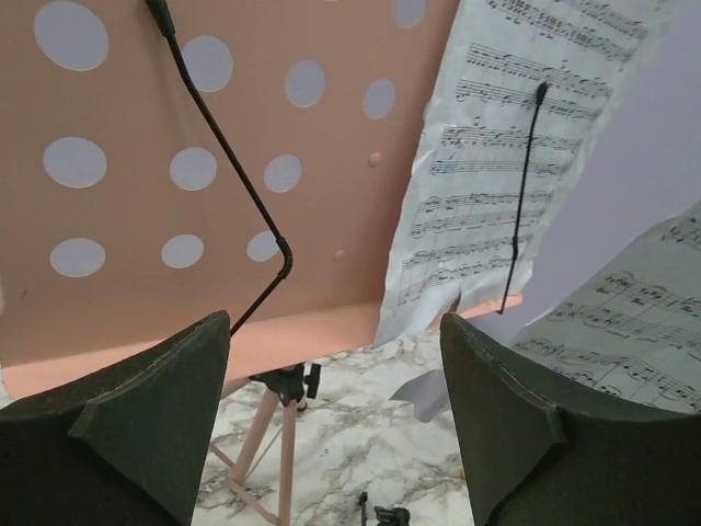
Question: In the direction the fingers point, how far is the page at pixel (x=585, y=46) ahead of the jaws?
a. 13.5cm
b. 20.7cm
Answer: b. 20.7cm

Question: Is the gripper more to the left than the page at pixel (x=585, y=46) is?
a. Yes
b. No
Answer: a. Yes

